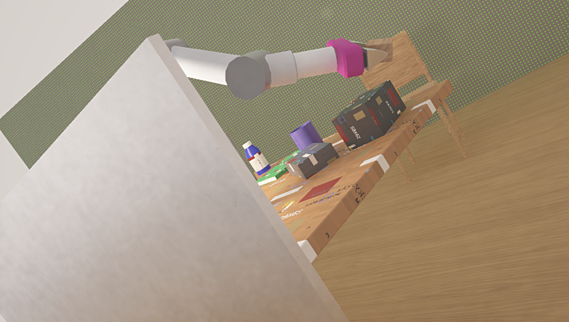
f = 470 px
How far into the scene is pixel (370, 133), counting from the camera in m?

1.010

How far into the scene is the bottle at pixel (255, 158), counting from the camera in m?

1.539

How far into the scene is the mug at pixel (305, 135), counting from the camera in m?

1.247

